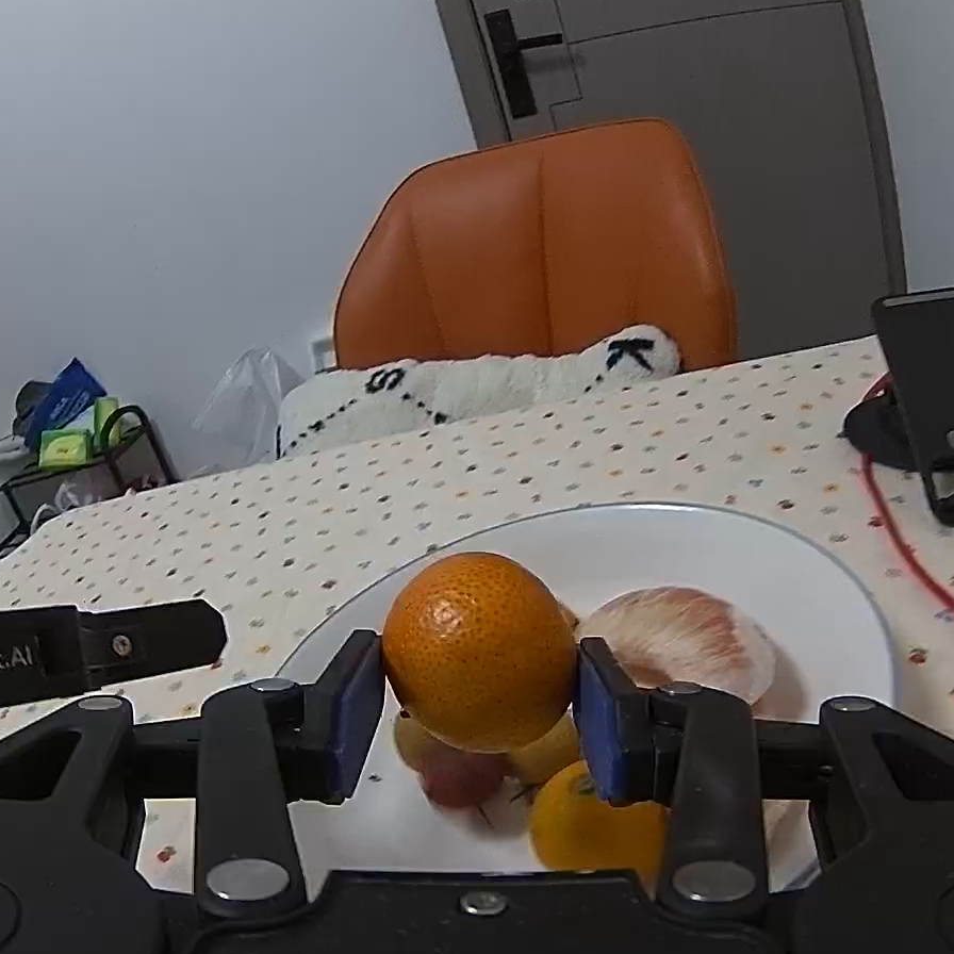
**To reach the small orange fruit at (x=480, y=654), does the white plate at (x=829, y=635) need to go left or right, judging by the image?
Options: right | left**
left

**Is the white plate at (x=829, y=635) farther from or closer to the camera than the small orange fruit at (x=480, y=654)? State which.
Options: closer | farther**
farther

**Is the small orange fruit at (x=480, y=654) narrow enough for fingers limited to a 1 centimeter opening?
Options: Yes | No**
No

